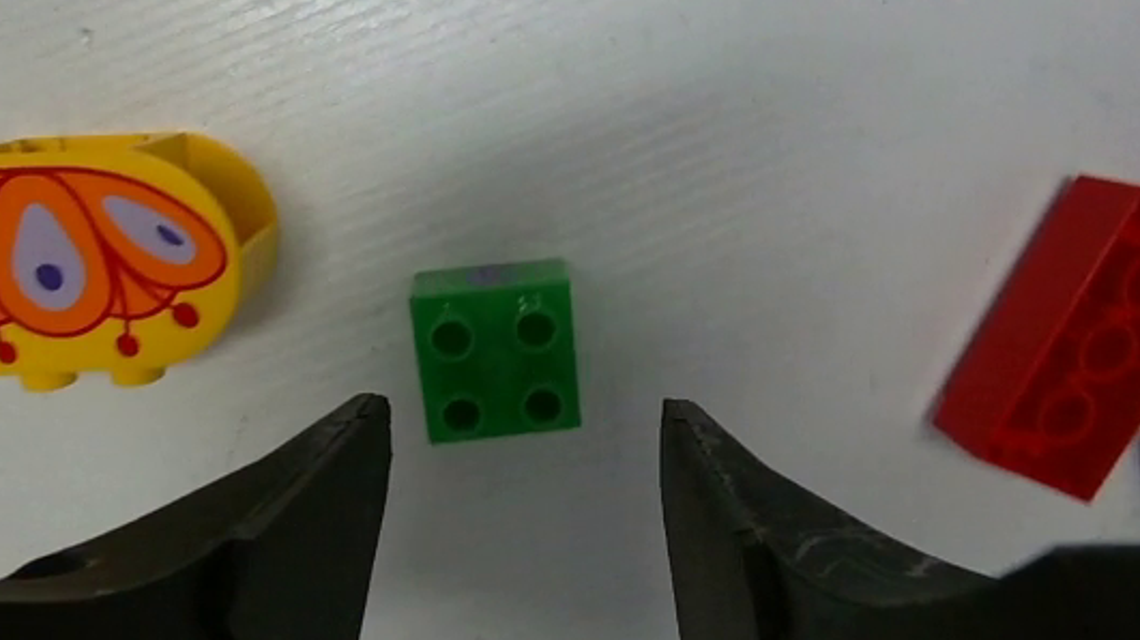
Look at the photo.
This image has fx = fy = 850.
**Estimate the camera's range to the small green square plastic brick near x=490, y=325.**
Around 163 millimeters.

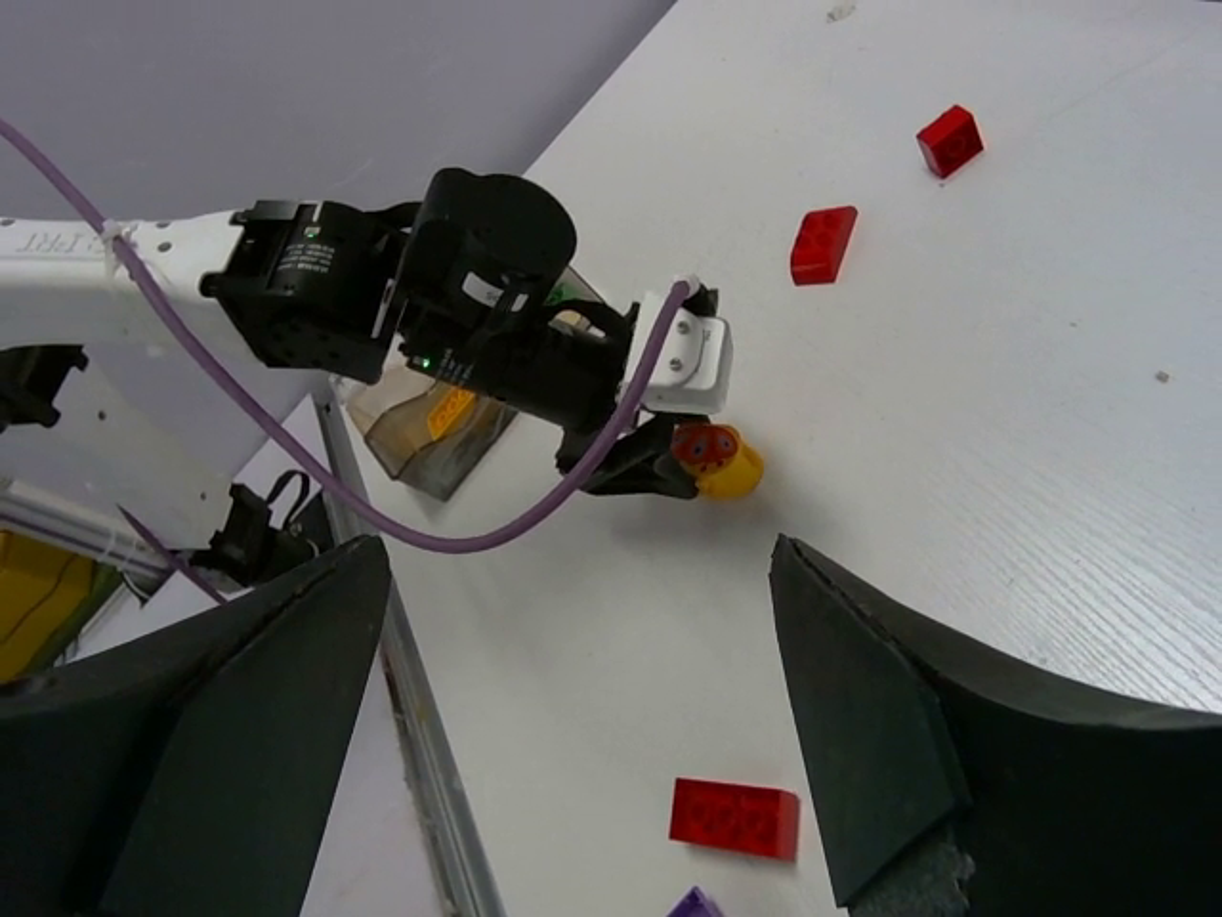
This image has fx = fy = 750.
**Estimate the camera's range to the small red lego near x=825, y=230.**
Around 532 millimeters.

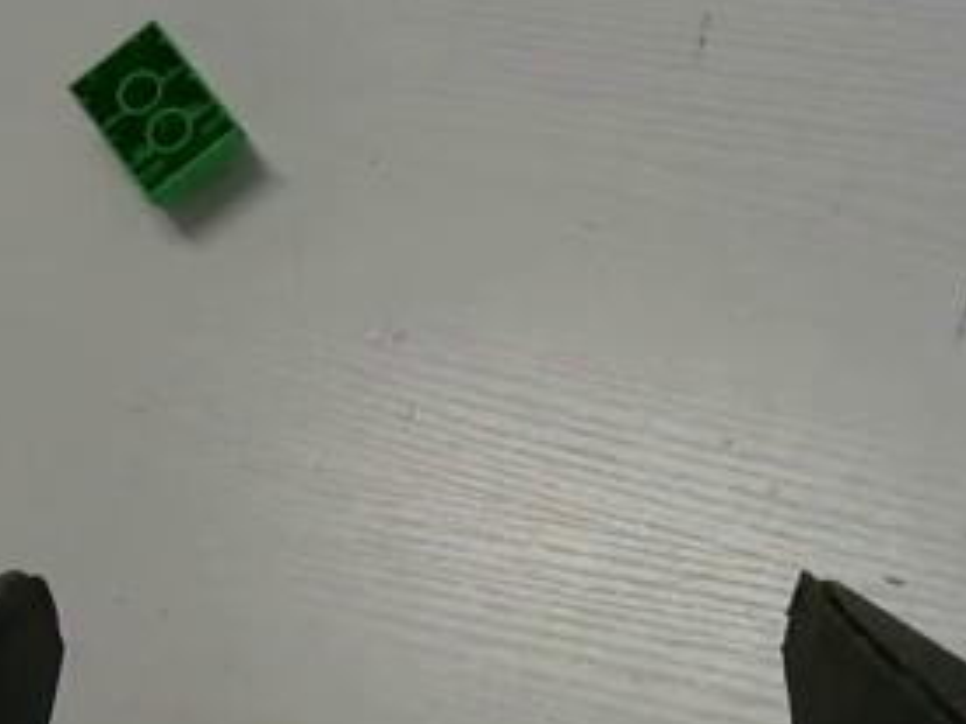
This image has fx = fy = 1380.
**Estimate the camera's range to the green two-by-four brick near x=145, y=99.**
Around 386 millimeters.

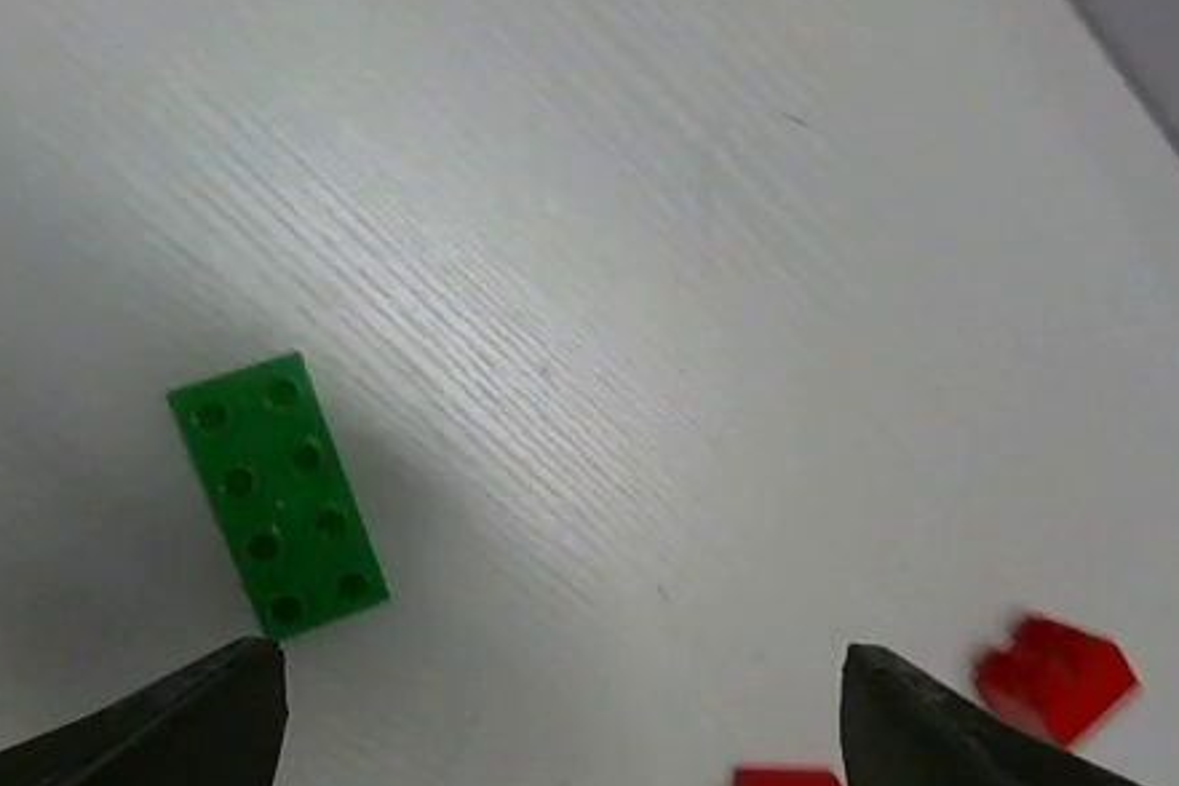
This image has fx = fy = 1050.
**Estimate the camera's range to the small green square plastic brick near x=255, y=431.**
Around 242 millimeters.

